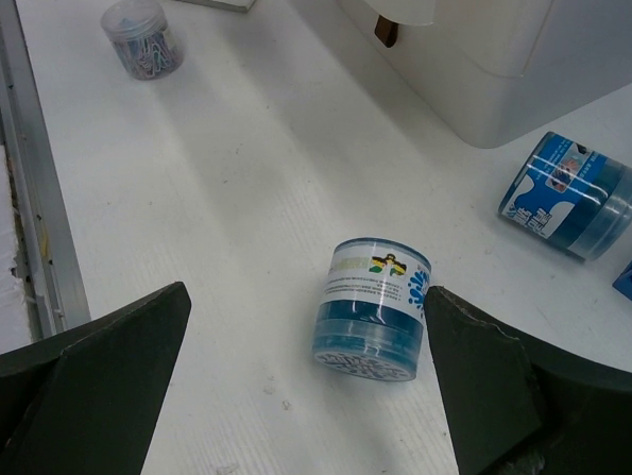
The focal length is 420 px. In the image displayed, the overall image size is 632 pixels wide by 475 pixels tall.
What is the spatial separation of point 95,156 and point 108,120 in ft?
0.15

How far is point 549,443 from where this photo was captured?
0.07 m

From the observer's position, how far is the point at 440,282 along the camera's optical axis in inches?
11.73

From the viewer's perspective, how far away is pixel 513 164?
0.34 m

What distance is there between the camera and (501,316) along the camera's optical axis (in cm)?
28.2

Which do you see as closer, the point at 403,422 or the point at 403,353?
the point at 403,353

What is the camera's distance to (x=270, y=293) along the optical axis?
0.31 meters

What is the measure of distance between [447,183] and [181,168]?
9.06 inches

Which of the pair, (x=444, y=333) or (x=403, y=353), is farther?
(x=403, y=353)

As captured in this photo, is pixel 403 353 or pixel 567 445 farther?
pixel 403 353

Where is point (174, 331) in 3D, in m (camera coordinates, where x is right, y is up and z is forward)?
(-0.047, -0.031, 0.137)

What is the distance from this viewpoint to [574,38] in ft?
0.90

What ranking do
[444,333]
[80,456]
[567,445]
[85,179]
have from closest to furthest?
[567,445] → [80,456] → [444,333] → [85,179]

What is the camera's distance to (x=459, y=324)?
11.3 centimetres

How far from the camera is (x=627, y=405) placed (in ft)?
0.17

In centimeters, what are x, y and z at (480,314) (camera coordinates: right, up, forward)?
(4.6, -2.1, 11.4)

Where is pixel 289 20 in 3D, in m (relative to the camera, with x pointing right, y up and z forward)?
(-0.029, 0.236, 0.457)

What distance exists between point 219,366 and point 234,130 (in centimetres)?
21.4

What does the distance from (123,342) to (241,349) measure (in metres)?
0.19

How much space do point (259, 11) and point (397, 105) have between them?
0.21 m

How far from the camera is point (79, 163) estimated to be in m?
0.39

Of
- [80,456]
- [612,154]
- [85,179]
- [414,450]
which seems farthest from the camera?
[85,179]

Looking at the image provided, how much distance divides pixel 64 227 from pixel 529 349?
14.75 inches
